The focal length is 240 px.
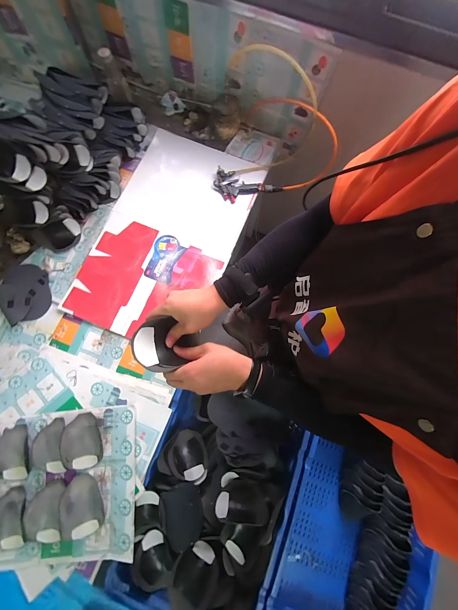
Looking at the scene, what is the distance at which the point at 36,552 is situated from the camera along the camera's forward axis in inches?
26.59

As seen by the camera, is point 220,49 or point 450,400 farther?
point 220,49

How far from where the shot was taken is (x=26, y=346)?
798 millimetres

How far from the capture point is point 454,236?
204mm

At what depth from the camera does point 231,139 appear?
96.8 centimetres

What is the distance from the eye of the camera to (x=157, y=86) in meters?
1.04

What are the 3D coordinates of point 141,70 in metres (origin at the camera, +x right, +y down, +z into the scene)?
(-0.370, -0.990, 1.016)

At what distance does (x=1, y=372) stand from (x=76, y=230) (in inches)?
20.87

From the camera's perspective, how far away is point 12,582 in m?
0.67

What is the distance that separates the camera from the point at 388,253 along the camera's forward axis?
0.25 m

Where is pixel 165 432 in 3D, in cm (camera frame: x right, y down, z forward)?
(-20.1, 40.2, 76.1)

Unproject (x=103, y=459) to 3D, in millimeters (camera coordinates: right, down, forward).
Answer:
(-379, 466, 729)

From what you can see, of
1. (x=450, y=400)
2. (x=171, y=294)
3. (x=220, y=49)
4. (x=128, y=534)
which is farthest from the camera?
(x=220, y=49)

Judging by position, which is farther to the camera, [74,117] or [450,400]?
[74,117]

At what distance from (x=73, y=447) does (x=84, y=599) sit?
1.342 feet

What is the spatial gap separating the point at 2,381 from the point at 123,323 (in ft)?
1.35

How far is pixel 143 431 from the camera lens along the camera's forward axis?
748 millimetres

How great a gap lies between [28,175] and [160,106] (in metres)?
0.65

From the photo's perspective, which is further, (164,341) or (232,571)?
(232,571)

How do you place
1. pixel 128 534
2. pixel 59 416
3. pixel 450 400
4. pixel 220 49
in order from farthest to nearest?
pixel 220 49 → pixel 59 416 → pixel 128 534 → pixel 450 400

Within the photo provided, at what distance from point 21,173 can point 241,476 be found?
1.08 metres

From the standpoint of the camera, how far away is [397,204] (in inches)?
9.56

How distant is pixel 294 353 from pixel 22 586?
1.01 meters
